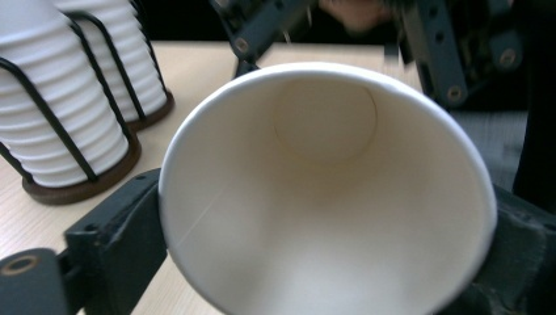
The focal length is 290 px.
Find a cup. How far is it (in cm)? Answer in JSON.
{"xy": [329, 206], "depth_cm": 10.8}
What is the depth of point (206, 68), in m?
0.451
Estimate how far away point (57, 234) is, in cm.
22.8
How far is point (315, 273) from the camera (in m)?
0.086
